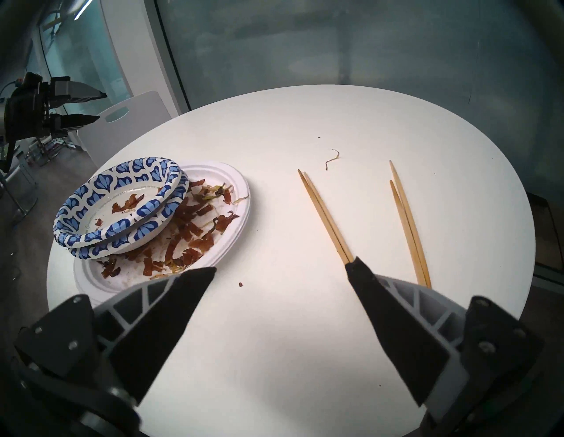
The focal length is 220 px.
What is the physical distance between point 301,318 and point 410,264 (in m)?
0.121

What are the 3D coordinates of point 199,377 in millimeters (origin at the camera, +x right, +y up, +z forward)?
(-66, -136, 158)

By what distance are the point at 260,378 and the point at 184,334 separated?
0.082 m

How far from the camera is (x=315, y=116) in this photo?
0.504 meters

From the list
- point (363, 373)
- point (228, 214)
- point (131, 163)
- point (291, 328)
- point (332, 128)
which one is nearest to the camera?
point (363, 373)

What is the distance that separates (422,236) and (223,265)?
225 millimetres

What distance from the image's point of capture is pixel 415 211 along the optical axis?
25.2 cm

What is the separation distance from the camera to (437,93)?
1.974 ft

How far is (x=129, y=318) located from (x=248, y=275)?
16.0cm

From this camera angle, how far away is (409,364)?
60mm

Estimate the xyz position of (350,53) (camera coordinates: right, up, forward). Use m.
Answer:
(0.249, 0.555, 0.673)

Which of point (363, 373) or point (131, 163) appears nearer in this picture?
point (363, 373)

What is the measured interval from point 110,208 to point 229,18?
93.2 centimetres

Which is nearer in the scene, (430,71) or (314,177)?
(314,177)

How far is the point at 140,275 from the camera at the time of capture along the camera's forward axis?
23.5 centimetres

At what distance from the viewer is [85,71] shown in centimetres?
184.3

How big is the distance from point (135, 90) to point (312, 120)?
56.52 inches

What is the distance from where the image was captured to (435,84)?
0.588 metres

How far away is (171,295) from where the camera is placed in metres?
0.079

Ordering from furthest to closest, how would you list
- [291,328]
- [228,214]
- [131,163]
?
[131,163], [228,214], [291,328]

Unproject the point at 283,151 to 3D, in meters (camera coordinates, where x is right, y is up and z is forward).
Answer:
(0.009, 0.117, 0.399)

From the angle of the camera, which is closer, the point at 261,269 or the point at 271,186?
the point at 261,269

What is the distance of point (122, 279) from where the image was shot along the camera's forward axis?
23.5 centimetres
